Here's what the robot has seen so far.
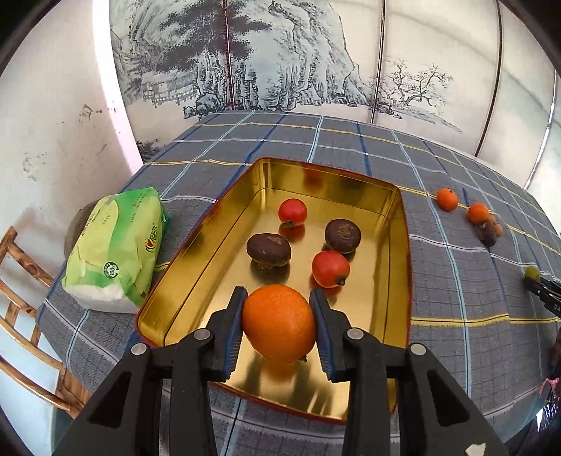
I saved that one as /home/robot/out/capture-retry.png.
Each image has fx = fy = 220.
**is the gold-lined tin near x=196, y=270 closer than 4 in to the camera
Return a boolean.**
false

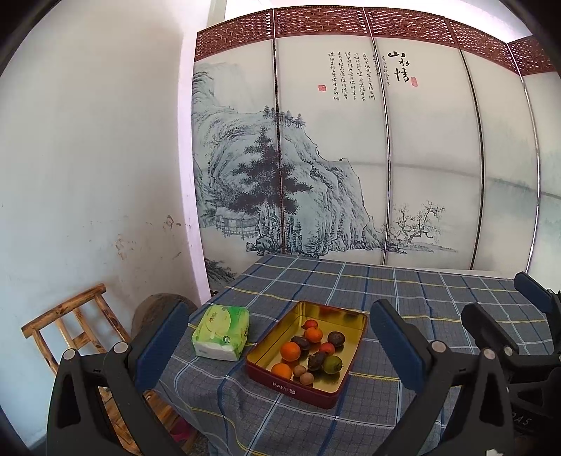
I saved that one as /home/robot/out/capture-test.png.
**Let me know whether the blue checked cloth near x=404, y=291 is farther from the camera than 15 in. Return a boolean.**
true

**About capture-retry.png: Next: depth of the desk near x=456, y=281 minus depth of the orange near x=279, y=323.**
Roughly 4.0 in farther from the camera.

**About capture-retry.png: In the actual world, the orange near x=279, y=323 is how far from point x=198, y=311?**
Close to 4.7 in.

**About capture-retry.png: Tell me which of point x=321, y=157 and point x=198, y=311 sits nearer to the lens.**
It looks like point x=198, y=311 is nearer.

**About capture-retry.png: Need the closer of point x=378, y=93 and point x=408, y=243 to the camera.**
I'd say point x=408, y=243.

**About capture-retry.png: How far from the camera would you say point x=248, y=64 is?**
20.9 in.

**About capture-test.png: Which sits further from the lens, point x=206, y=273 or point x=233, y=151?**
Probably point x=206, y=273.

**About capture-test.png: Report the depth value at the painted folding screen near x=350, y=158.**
The painted folding screen near x=350, y=158 sits about 34.2 in away.

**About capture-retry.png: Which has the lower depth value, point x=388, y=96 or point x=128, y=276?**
Point x=128, y=276 is closer to the camera.

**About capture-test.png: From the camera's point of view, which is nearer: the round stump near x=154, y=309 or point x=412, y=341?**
Point x=412, y=341 is nearer the lens.

